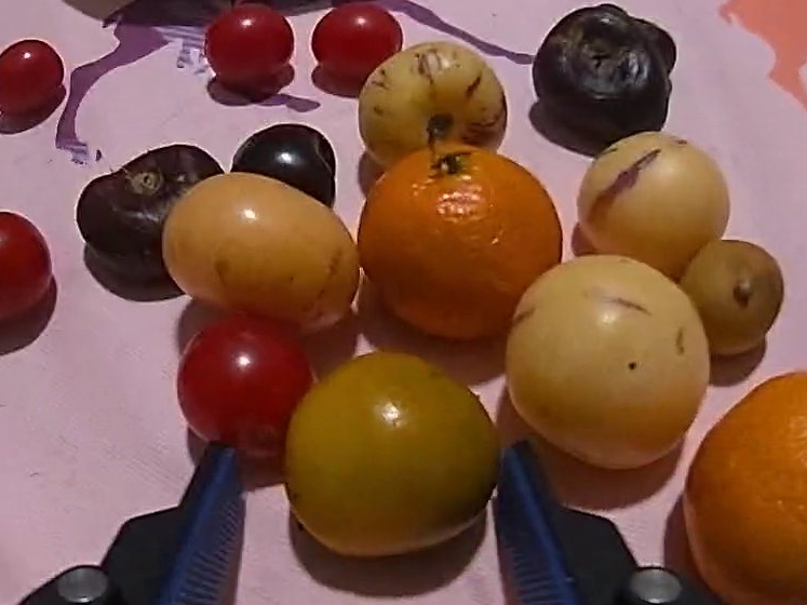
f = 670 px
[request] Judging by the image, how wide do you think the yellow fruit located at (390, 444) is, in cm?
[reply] About 3.6 cm.
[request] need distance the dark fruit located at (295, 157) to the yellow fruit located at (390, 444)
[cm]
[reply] About 8.9 cm.
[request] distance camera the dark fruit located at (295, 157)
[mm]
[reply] About 166 mm.
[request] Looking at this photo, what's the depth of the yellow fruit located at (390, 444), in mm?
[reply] About 103 mm.
